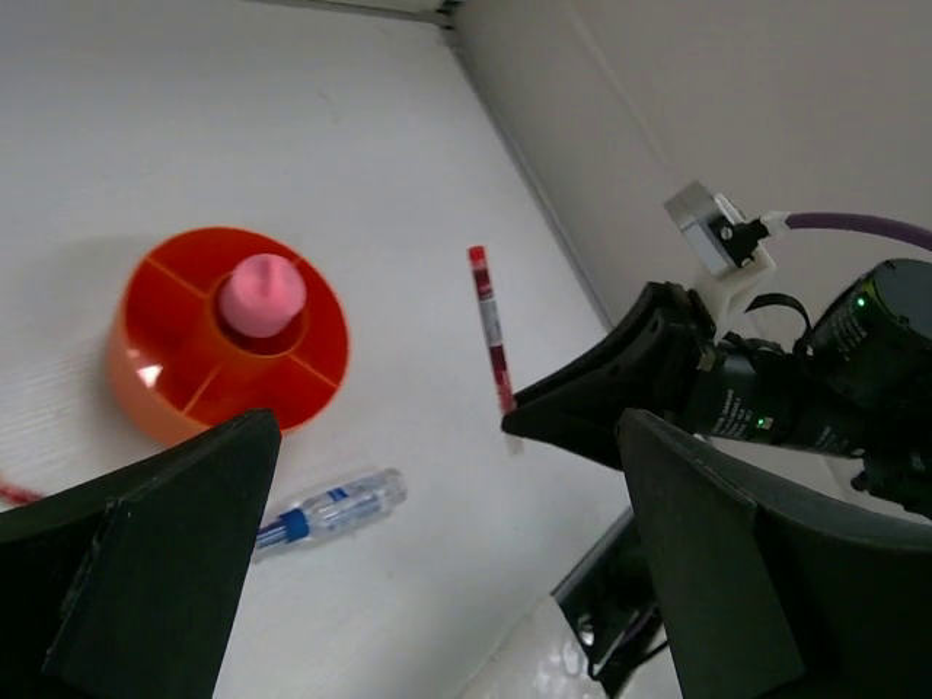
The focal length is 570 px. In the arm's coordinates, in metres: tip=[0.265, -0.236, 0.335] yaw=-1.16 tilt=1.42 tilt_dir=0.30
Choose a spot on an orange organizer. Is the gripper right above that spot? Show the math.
Orange organizer: at (227, 328)
Going straight down, the gripper lands at: (174, 568)
Gap right in the picture ≈ -0.023 m, ignoring height (the point only appears right of the landing spot because of the viewpoint)
Gap up in the picture ≈ 0.121 m
Picture right, in the arm's axes = (cos(yaw), sin(yaw)) = (cos(-1.16), sin(-1.16)) = (0.399, -0.917)
Picture up, in the arm's axes = (-sin(yaw), cos(yaw)) = (0.917, 0.399)
Move = gap right × picture right + gap up × picture up = -0.023 × (0.399, -0.917) + 0.121 × (0.917, 0.399) = (0.102, 0.069) m
Goal = tip + move = (0.265, -0.236) + (0.102, 0.069) = (0.367, -0.167) m
Length of the move = √(0.102² + 0.069²) = 0.123 m
Lined up (within 0.02 m)? 0.123 ≥ 0.02, so no
